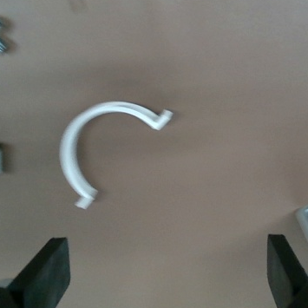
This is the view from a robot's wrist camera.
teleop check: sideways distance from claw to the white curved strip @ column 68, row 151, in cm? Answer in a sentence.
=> For the fingers to line up with the white curved strip @ column 68, row 151, the hand should shift 16.7 cm left.
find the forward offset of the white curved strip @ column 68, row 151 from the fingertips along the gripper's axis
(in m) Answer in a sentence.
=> The remaining forward travel before the fingers are even with the white curved strip @ column 68, row 151 is 0.321 m.
